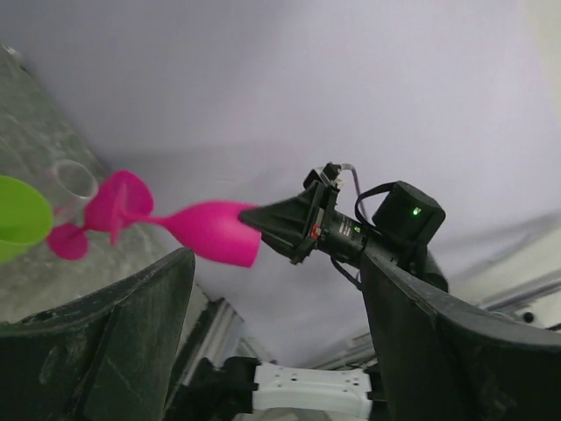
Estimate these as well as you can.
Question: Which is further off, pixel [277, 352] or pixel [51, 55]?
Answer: pixel [277, 352]

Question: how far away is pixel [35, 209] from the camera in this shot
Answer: 15.4 in

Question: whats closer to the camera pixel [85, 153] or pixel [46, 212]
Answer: pixel [46, 212]

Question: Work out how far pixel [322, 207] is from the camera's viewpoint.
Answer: 17.2 in

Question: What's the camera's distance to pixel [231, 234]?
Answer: 15.9 in

